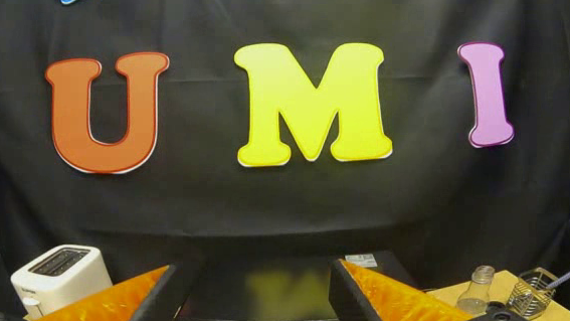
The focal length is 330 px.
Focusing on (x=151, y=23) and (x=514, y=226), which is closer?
(x=151, y=23)

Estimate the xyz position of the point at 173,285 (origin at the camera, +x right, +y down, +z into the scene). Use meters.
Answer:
(-0.051, 0.068, 0.134)

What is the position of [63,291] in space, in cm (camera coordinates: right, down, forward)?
(-35.5, 26.0, 39.7)

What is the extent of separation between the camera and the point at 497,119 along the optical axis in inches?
26.45

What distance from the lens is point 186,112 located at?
2.049ft

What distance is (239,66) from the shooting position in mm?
635

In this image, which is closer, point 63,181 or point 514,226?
point 63,181

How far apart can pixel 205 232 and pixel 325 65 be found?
47.3 cm

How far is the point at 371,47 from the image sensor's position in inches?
26.06

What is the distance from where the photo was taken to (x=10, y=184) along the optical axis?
556 millimetres

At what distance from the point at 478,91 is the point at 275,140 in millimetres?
508

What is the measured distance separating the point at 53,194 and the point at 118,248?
0.661 feet

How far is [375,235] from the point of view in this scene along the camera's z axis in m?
0.67

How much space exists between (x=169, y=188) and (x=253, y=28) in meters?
0.43

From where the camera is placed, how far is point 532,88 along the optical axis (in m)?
0.67

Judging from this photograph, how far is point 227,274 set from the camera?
0.45 meters

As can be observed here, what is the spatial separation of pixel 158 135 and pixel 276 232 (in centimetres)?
33.4

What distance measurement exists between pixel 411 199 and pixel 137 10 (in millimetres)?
779

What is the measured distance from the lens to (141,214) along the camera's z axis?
61.9 cm

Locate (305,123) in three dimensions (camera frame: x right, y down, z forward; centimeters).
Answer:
(4.2, -8.6, 65.8)
